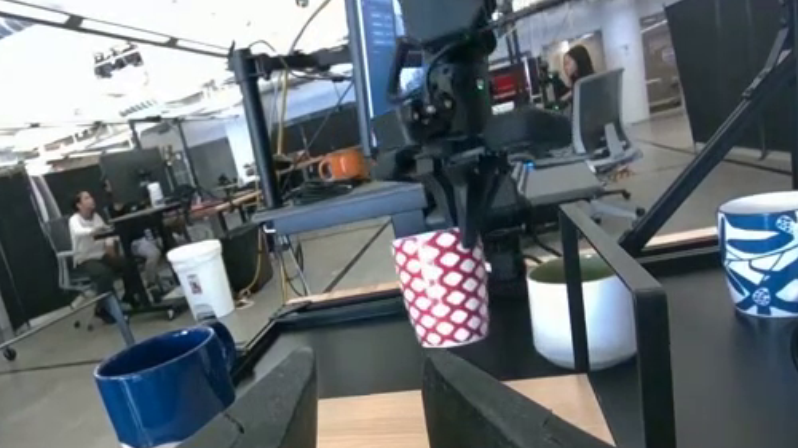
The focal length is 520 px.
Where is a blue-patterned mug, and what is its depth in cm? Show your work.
Pixel: (774, 225)
Edge pixels: (774, 193), (774, 316)
Apparent span = 316 - 193 = 123 px
True span ≈ 11.7 cm
Distance = focal length * true span / apparent span = 520 * 11.7 / 123 = 49.5 cm
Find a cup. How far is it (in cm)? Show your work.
Pixel: (441, 267)
Edge pixels: (433, 231), (456, 345)
Apparent span = sqrt((456 - 433)^2 + (345 - 231)^2) = 116 px
True span ≈ 10.8 cm
Distance = focal length * true span / apparent span = 520 * 10.8 / 116 = 48.4 cm
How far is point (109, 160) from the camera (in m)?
4.438
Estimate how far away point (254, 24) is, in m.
4.653
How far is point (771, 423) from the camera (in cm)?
35.5
